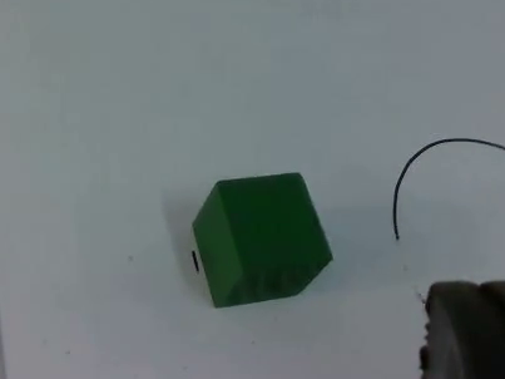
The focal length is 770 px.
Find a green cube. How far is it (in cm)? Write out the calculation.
Position in the image: (261, 239)
Opposite edges: (251, 177), (271, 298)
Apparent size = √((271 − 251)² + (298 − 177)²) = 123 px
Physical size ≈ 6.4 cm
Distance from the camera = focal length × physical size / apparent size = 770 × 6.4 / 123 = 40.1 cm
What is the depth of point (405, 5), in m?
0.590
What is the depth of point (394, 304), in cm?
43.6
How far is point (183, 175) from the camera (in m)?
0.452
